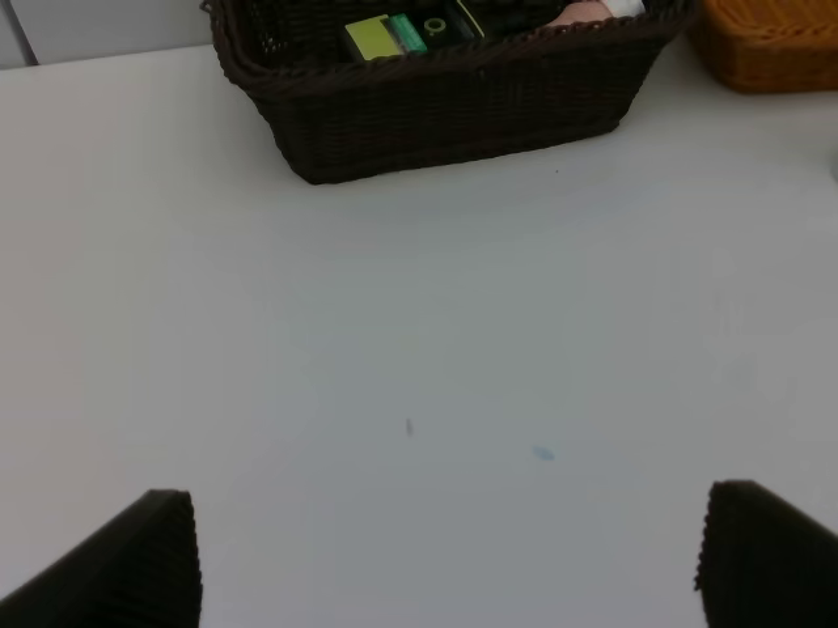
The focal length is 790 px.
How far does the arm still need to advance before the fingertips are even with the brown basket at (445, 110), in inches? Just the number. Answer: 15.7
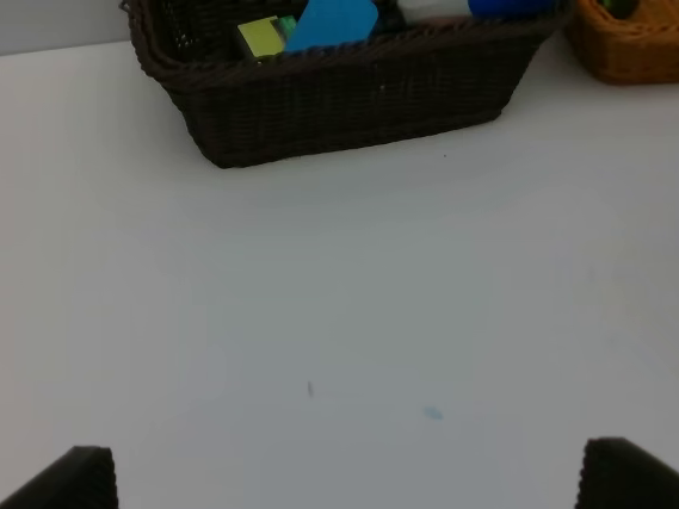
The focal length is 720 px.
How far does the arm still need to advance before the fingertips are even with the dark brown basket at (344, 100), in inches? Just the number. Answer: 15.7
